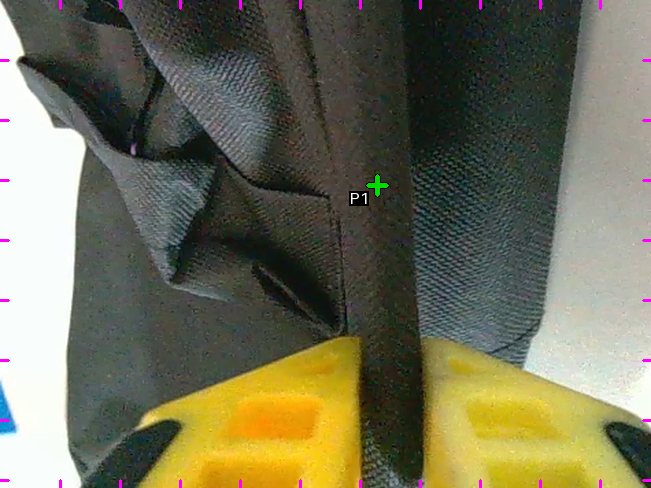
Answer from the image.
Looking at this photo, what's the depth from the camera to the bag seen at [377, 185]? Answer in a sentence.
It's 7.3 cm away.
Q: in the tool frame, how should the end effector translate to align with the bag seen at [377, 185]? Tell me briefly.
Approximately 0.3 cm left and 3.7 cm up.
